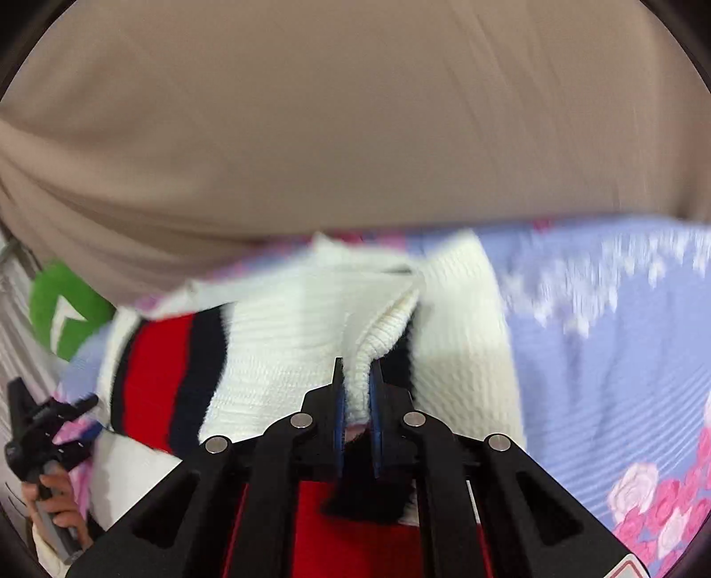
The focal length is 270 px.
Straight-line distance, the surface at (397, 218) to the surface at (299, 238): 9.0 cm.
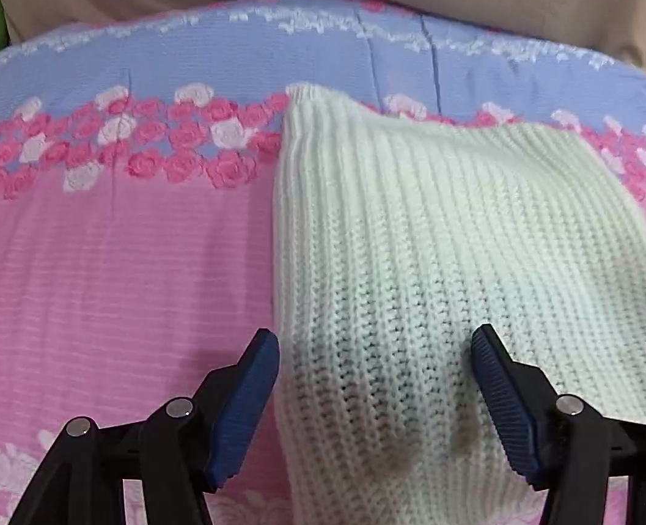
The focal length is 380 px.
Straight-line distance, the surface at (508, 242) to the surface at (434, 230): 3.7 cm.
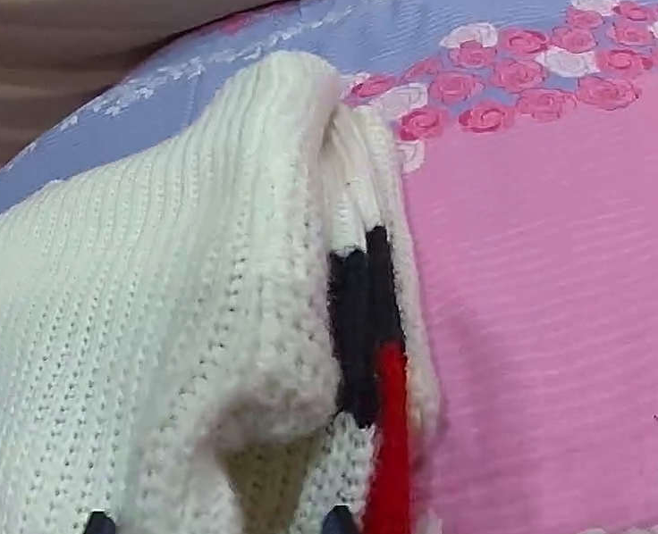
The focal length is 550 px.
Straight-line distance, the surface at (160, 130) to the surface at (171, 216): 27.7 cm.
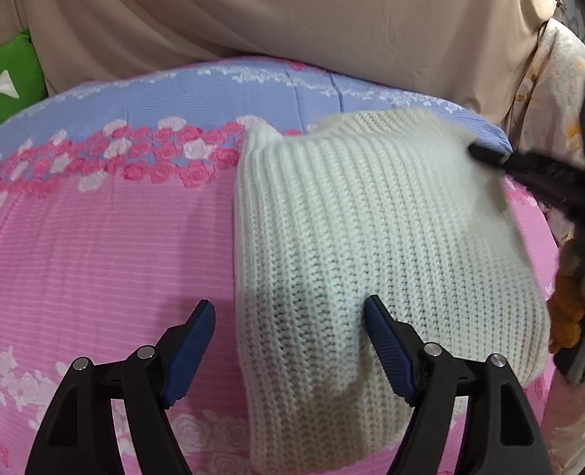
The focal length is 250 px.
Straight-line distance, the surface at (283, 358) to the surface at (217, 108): 31.3 cm.
